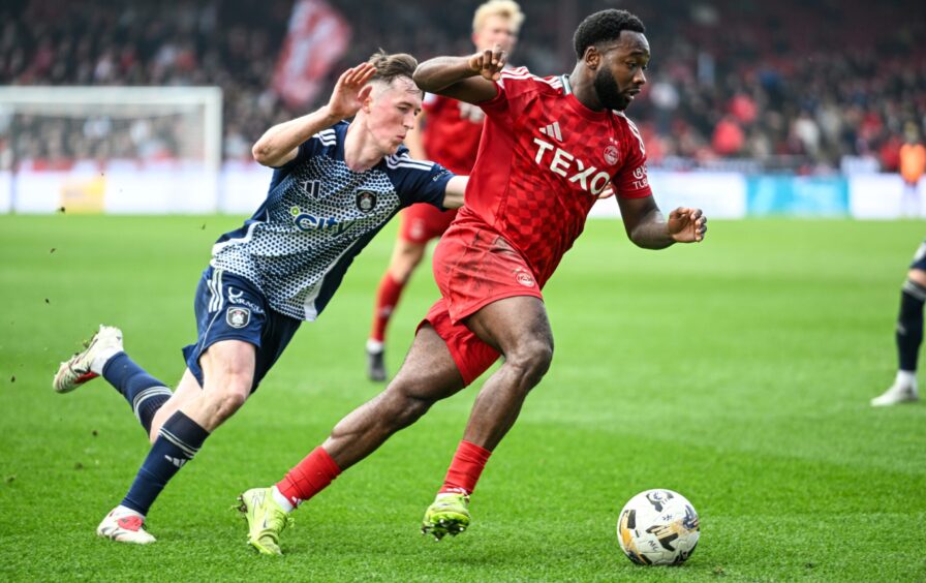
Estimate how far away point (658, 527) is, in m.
9.867
